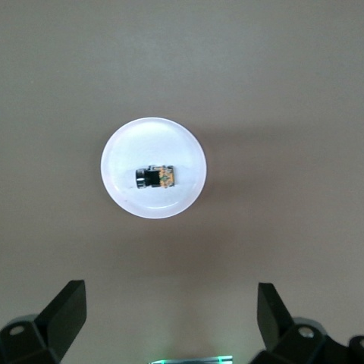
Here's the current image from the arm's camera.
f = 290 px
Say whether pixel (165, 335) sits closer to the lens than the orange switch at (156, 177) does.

No

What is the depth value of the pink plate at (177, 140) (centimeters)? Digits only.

51.6

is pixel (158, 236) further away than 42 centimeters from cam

Yes

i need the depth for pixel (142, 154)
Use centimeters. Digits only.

52.7

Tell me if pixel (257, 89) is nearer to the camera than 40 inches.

Yes

